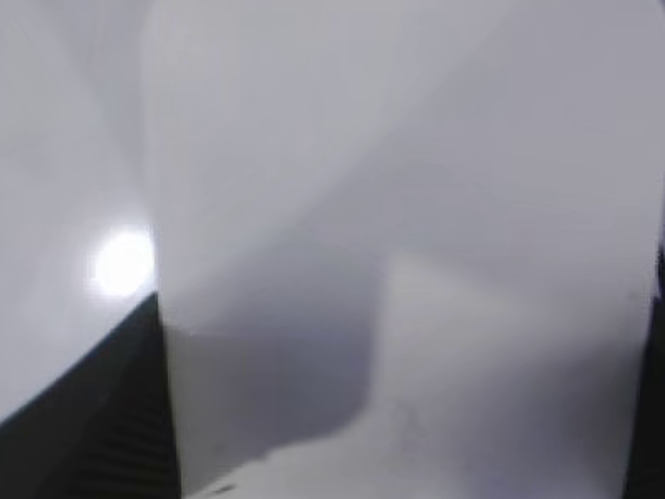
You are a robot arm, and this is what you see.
distance camera the eraser near (404, 183)
In mm, please. Tell me briefly.
Approximately 99 millimetres.

Report the depth value at pixel (193, 248). In mm, please. Tell me briefly.
Somewhere near 105 millimetres.

i need the depth for pixel (642, 321)
In mm, please. Tell me briefly.
Around 101 millimetres.

Of pixel (331, 421) and pixel (582, 0), which lies nearer to the camera? Tell me briefly.
Pixel (582, 0), I think.

